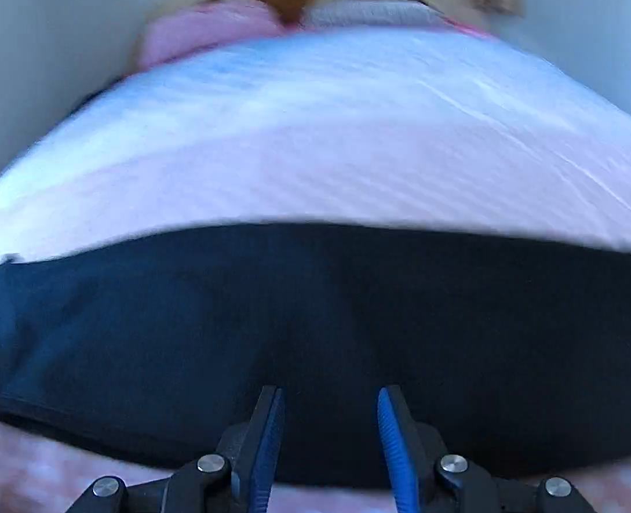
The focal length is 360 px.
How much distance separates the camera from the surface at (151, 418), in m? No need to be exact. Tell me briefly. The range from the camera to the surface at (151, 418) is 0.16 metres.
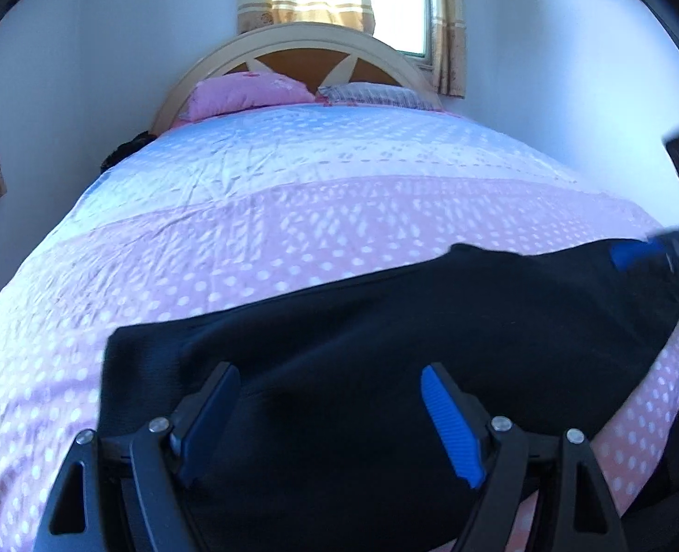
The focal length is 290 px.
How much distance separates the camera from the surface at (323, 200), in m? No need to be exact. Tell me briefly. The range from the camera to the surface at (323, 200) is 0.32 metres.
